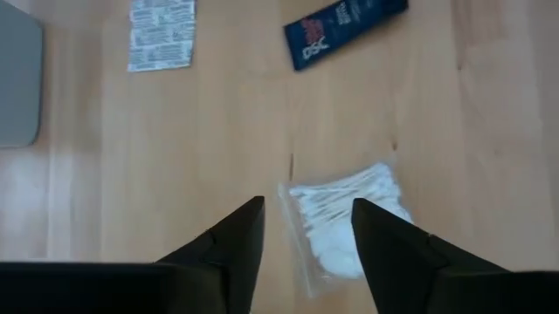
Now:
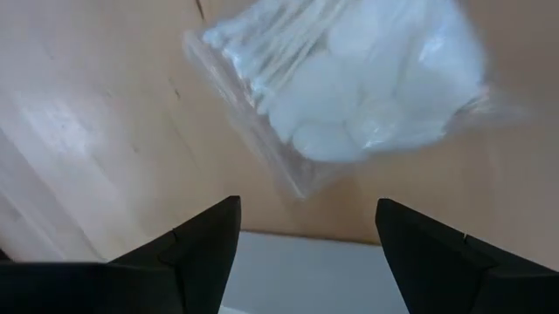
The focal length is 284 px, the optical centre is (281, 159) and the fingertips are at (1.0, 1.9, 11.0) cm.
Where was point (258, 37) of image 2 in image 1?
[320, 200]
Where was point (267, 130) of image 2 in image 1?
[307, 248]
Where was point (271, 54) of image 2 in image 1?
[325, 210]
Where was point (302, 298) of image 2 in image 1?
out of view
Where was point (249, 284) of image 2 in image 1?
out of view
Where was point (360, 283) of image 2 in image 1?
out of view
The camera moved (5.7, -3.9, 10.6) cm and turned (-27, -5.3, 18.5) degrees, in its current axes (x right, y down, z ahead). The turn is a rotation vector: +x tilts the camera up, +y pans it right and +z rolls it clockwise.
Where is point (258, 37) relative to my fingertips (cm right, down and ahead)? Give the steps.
Match in image 1: (320, 200)
Lens distortion: small
Corrected for the turn = (320, 200) rotated by (27, 5.3, -18.5) degrees = (339, 43)
Disparity in x = 339 - 258 = 81 px
Pixels from centre = 339 - 281 = 58 px
Depth = (focal length · move right - pixels from centre · move ahead) / disparity = (284 · 5.7 - 58 · 10.6) / 81 = (1618.8 - 614.8) / 81 = 1004 / 81 = 12.4 cm
Right of the camera = (x - centre x) · depth / focal length = (258 - 281) · 12.4 / 284 = -1.0 cm
Down from the camera = (y - centre y) · depth / focal length = (37 - 159) · 12.4 / 284 = -5.3 cm
From the fingertips = (right, down, depth) - fingertips = (-1.0, -5.3, 12.4) - (1.0, 1.9, 11.0) = (-2.0, -7.2, 1.4) cm
Is that point where the fingertips would close? no
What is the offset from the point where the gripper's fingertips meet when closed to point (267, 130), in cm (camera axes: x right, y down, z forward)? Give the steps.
Match in image 1: (307, 248)
Lens distortion: small
Corrected for the turn = (307, 248) rotated by (27, 5.3, -18.5) degrees = (338, 96)
Disparity in x = 338 - 267 = 71 px
Pixels from centre = 338 - 281 = 57 px
Depth = (focal length · move right - pixels from centre · move ahead) / disparity = (284 · 5.7 - 57 · 10.6) / 71 = (1618.8 - 604.2) / 71 = 1014.6 / 71 = 14.3 cm
Right of the camera = (x - centre x) · depth / focal length = (267 - 281) · 14.3 / 284 = -0.7 cm
Down from the camera = (y - centre y) · depth / focal length = (130 - 159) · 14.3 / 284 = -1.5 cm
From the fingertips = (right, down, depth) - fingertips = (-0.7, -1.5, 14.3) - (1.0, 1.9, 11.0) = (-1.7, -3.4, 3.3) cm
Is that point where the fingertips would close? no
